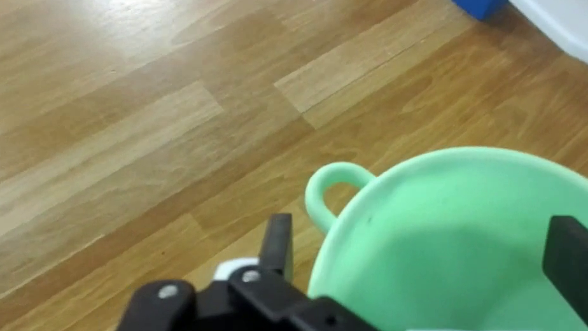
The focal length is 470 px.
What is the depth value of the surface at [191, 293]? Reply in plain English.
The photo places the surface at [191, 293] at a depth of 0.110 meters.
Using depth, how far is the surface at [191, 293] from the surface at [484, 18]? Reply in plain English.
Straight-line distance, the surface at [191, 293] to the surface at [484, 18]: 0.284 meters.
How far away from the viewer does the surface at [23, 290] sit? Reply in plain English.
From the viewpoint of this photo, the surface at [23, 290] is 0.214 meters away.
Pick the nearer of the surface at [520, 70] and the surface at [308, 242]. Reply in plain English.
Weighing the surface at [520, 70] against the surface at [308, 242] for camera distance, the nearer is the surface at [308, 242].
